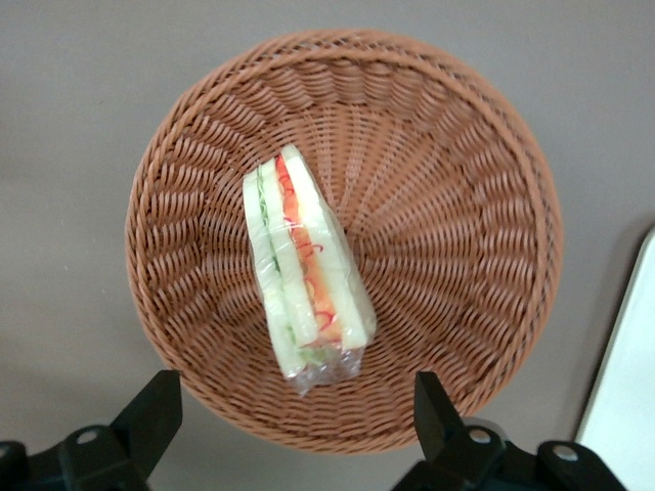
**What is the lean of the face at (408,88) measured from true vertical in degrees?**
26 degrees.

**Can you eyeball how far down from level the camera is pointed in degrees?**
79 degrees.

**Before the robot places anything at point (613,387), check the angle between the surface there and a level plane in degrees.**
2 degrees.

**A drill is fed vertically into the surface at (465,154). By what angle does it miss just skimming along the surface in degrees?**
27 degrees.

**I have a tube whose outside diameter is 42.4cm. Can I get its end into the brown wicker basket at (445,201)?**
No.

